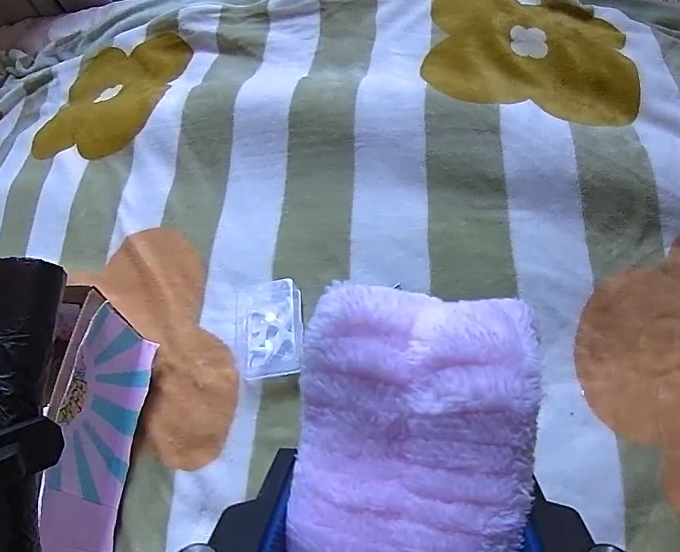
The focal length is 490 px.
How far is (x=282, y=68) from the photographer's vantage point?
56.8 cm

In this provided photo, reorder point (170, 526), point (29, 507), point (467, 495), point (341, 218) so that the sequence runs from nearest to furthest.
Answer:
1. point (467, 495)
2. point (29, 507)
3. point (170, 526)
4. point (341, 218)

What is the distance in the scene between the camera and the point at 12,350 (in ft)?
0.499

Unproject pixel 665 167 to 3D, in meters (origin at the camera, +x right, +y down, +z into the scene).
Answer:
(0.288, -0.109, 0.365)

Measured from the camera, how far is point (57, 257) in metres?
0.508

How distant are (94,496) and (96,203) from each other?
33.8 centimetres

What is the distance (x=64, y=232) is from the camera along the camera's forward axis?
1.700 feet

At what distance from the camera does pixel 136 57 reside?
2.164 feet

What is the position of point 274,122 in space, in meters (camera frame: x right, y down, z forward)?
(-0.072, -0.164, 0.501)

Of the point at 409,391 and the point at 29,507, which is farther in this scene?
the point at 29,507

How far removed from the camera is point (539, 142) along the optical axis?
412mm

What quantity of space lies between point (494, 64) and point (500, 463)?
501 mm

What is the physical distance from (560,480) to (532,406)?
0.901ft

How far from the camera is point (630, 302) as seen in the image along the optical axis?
0.354m

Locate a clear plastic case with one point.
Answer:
(272, 333)

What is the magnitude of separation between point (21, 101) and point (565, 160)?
2.965 ft

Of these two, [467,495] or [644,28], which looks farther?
[644,28]

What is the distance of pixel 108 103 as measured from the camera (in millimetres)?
601

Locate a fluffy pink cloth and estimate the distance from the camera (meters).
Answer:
[415,458], 0.089 meters
